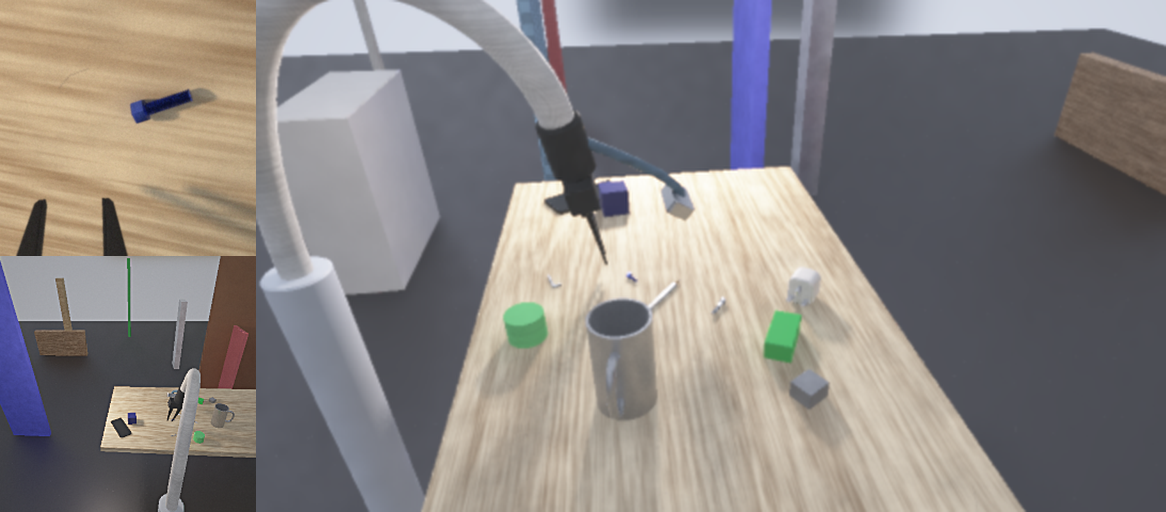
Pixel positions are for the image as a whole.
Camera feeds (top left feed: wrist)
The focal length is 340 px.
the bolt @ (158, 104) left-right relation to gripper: right
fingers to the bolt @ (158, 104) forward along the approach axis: 2 centimetres
